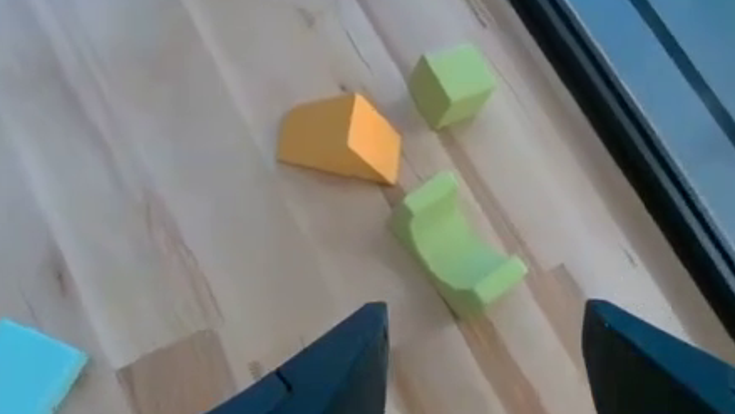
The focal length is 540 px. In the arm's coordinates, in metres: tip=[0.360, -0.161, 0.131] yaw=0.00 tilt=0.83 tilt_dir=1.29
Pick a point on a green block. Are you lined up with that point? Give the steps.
Green block: pixel (451, 84)
Where the gripper would land if it went straight down: (370, 404)
Offset right in the image: about 0.026 m
Offset up in the image: about 0.151 m
Image right, in the arm's axes = (cos(yaw), sin(yaw)) = (cos(0.00), sin(0.00)) = (1.000, 0.000)
Image up, in the arm's axes = (-sin(yaw), cos(yaw)) = (0.000, 1.000)
Move = offset right * image right + offset up * image up = 0.026 * (1.000, 0.000) + 0.151 * (0.000, 1.000) = (0.026, 0.151) m
Goal = tip + move = (0.360, -0.161) + (0.026, 0.151) = (0.386, -0.010) m
Length of the move = sqrt(0.026^2 + 0.151^2) = 0.153 m
Lined up (within 0.02 m)? 0.153 >= 0.02, so no
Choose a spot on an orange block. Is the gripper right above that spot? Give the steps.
Orange block: pixel (339, 138)
Where the gripper would land if it went straight down: (370, 404)
Offset right in the image: about -0.026 m
Offset up in the image: about 0.111 m
Image right, in the arm's axes = (cos(yaw), sin(yaw)) = (cos(0.00), sin(0.00)) = (1.000, 0.000)
Image up, in the arm's axes = (-sin(yaw), cos(yaw)) = (0.000, 1.000)
Move = offset right * image right + offset up * image up = -0.026 * (1.000, 0.000) + 0.111 * (0.000, 1.000) = (-0.026, 0.111) m
Goal = tip + move = (0.360, -0.161) + (-0.026, 0.111) = (0.334, -0.050) m
Length of the move = sqrt((-0.026)^2 + 0.111^2) = 0.114 m
Lined up (within 0.02 m)? 0.114 >= 0.02, so no
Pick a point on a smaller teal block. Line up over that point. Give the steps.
Smaller teal block: pixel (12, 386)
Where the gripper would land if it went straight down: (370, 404)
Offset right in the image: about -0.128 m
Offset up in the image: about -0.001 m
Image right, in the arm's axes = (cos(yaw), sin(yaw)) = (cos(0.00), sin(0.00)) = (1.000, 0.000)
Image up, in the arm's axes = (-sin(yaw), cos(yaw)) = (0.000, 1.000)
Move = offset right * image right + offset up * image up = -0.128 * (1.000, 0.000) + (-0.001) * (0.000, 1.000) = (-0.128, -0.001) m
Goal = tip + move = (0.360, -0.161) + (-0.128, -0.001) = (0.232, -0.162) m
Length of the move = sqrt((-0.128)^2 + (-0.001)^2) = 0.128 m
Lined up to begin with (within 0.02 m)? 0.128 >= 0.02, so no
